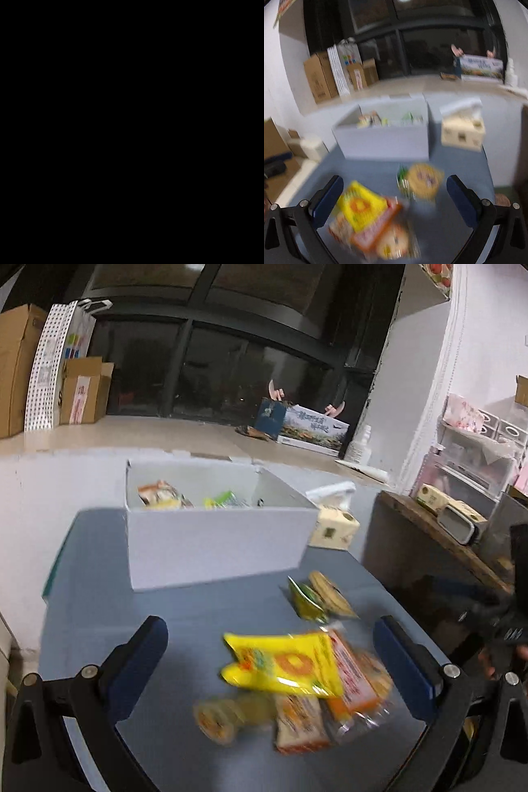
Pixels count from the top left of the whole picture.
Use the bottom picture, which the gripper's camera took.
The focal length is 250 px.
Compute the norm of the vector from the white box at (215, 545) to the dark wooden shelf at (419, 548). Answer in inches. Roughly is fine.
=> 48 inches.
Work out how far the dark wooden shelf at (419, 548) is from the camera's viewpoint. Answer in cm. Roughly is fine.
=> 115 centimetres.
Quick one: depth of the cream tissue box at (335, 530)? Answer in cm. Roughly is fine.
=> 51 centimetres.
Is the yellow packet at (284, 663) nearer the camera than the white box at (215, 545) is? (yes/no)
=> Yes.
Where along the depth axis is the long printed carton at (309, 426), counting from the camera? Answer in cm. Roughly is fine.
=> 89 centimetres.
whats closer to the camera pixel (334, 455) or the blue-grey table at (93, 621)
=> The blue-grey table at (93, 621).
